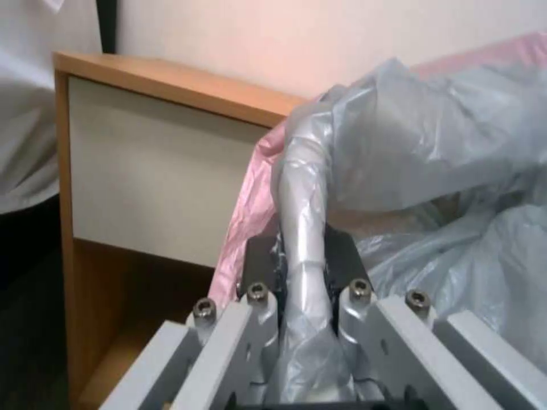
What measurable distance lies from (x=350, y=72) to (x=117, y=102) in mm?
487

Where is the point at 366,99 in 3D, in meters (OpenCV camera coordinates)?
(0.048, -0.042, 0.145)

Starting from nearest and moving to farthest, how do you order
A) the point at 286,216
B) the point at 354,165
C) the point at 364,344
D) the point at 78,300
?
the point at 364,344 < the point at 286,216 < the point at 354,165 < the point at 78,300

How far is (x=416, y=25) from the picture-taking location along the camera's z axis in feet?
1.968

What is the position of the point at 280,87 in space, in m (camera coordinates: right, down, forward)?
(0.015, -0.202, 0.622)

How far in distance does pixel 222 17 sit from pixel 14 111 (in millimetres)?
389

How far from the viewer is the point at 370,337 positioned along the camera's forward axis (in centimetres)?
9.0

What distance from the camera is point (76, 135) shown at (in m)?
0.318

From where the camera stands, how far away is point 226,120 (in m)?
0.319

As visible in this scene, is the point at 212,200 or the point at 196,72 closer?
the point at 212,200

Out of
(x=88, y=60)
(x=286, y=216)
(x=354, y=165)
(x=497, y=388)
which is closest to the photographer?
(x=497, y=388)

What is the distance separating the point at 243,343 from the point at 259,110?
251 mm

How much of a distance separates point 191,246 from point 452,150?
0.990 feet

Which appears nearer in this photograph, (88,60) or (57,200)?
(88,60)

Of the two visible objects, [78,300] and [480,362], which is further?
[78,300]

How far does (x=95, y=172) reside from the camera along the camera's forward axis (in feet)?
1.086

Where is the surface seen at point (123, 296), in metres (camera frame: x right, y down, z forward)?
(-0.290, 0.128, 0.529)

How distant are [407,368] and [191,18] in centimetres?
63.8

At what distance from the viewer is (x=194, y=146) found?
1.072 ft

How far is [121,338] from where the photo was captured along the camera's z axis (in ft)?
1.688

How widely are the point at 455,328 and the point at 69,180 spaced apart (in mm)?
396

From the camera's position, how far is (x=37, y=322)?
0.473m

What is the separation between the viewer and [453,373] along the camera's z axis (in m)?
0.065
